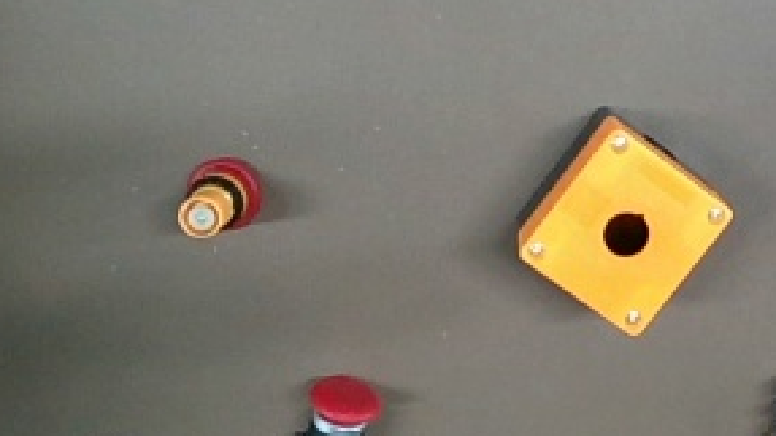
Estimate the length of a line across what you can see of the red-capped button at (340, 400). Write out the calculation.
Physical span ≈ 3.5 cm
Edges: (312, 400), (379, 400)
Span in pixels = 379 - 312 = 67 px
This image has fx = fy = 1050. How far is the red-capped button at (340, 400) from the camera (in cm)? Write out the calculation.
Depth = focal length · physical span / span in pixels = 1050 · 3.5 / 67 = 54.9 cm
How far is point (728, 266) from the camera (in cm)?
56.0
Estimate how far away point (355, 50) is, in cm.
53.0
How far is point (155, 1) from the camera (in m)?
0.52
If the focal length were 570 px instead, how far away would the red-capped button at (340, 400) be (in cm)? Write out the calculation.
Depth = focal length · physical span / span in pixels = 570 · 3.5 / 67 = 29.8 cm
